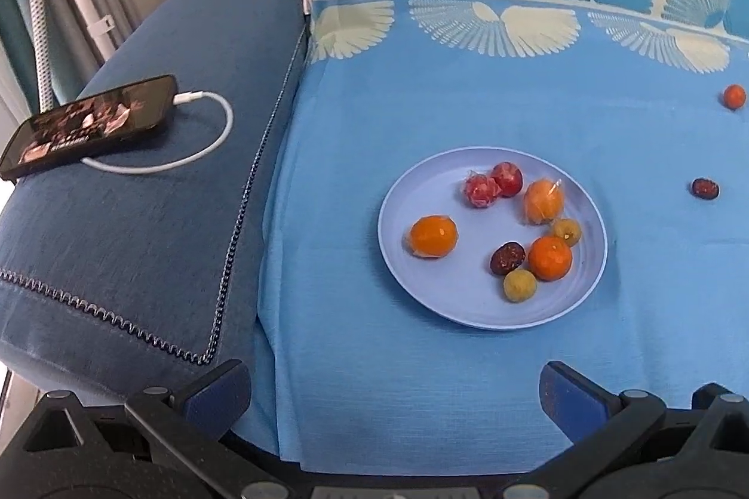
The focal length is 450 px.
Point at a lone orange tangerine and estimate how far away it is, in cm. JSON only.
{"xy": [433, 236], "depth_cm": 35.7}
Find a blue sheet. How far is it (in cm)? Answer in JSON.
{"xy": [411, 110], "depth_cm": 49.9}
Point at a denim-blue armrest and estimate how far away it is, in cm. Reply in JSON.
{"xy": [131, 241], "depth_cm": 24.4}
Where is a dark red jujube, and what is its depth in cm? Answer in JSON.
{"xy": [508, 257], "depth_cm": 34.8}
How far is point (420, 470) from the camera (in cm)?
28.1
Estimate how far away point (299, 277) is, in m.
0.36
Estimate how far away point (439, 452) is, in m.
0.29
